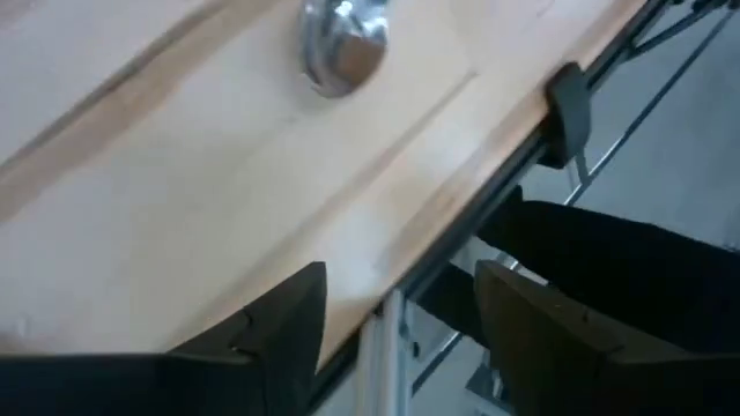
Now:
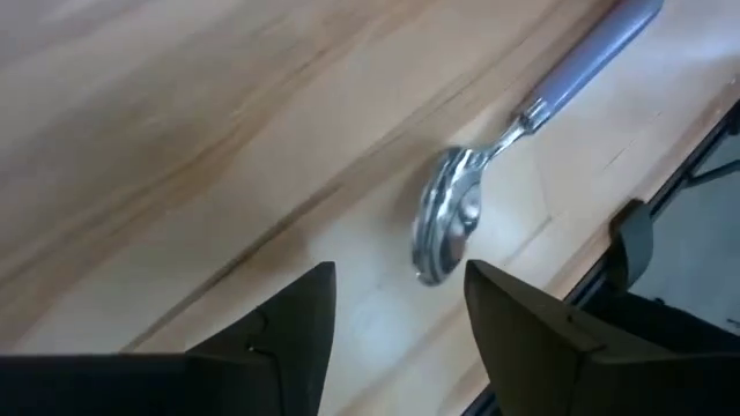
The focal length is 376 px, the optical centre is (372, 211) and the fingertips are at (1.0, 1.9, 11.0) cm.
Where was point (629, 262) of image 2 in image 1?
[566, 133]
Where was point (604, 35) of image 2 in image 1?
out of view
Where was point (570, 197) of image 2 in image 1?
[496, 52]
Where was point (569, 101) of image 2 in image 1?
out of view
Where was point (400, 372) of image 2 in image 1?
[331, 215]
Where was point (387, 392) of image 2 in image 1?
[320, 236]
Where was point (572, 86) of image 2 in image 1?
out of view
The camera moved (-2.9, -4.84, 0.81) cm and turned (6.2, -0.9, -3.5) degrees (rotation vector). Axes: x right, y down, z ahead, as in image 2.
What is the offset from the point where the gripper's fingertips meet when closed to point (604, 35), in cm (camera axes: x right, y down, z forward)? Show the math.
In image 1: out of view, so can't triangulate
Depth ≈ 14.6 cm
Right of the camera ≈ 9.1 cm
Down from the camera ≈ -7.0 cm
Offset = (right, down, depth) − fingertips = (9.1, -7.0, 14.6) − (1.0, 1.9, 11.0) = (8.1, -8.9, 3.6) cm
If I closed now, would that point be between the fingertips? no
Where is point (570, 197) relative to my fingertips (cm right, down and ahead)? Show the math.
In image 1: (496, 52)
Lens distortion: small
With the camera's turn undone = (496, 52) rotated by (-6.2, 0.9, 3.5) degrees = (506, 105)
Shift in y = 105 − 197 = -92 px
Pixels from centre = 105 − 211 = -106 px
Depth = (focal length × move down − pixels from centre × move ahead) ÷ shift = (376 × (-4.84) − (-106) × 0.81) ÷ (-92) = (-1819.84 − (-85.86)) ÷ (-92) = -1733.98 ÷ (-92) = 18.8 cm
Right of the camera = (x − centre x) × depth ÷ focal length = (570 − 372) × 18.8 ÷ 376 = 9.9 cm
Down from the camera = (y − centre y) × depth ÷ focal length = (197 − 211) × 18.8 ÷ 376 = -0.7 cm
Offset = (right, down, depth) − fingertips = (9.9, -0.7, 18.8) − (1.0, 1.9, 11.0) = (8.9, -2.6, 7.8) cm
If I closed now, would that point be between the fingertips? no
